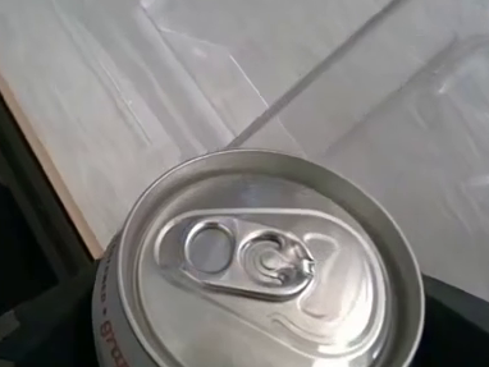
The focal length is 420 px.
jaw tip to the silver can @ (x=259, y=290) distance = 3.3 centimeters
